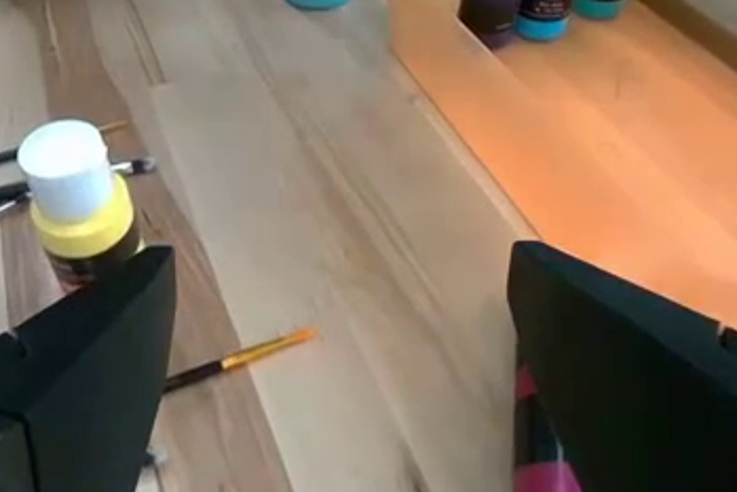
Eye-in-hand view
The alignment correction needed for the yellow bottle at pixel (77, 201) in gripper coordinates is 7.9 cm to the left and 3.7 cm down.
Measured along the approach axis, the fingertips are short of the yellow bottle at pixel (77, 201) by 10.3 cm.
